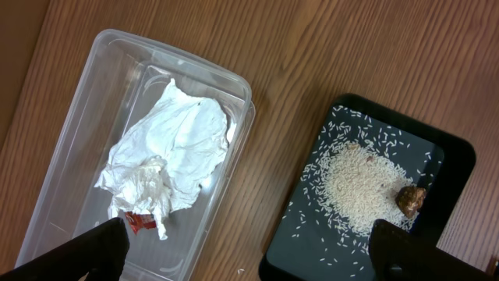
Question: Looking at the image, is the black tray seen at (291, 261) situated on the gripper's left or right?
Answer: right

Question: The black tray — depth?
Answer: roughly 14.3 in

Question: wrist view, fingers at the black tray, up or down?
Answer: down

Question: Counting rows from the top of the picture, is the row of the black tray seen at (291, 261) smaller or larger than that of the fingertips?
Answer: larger

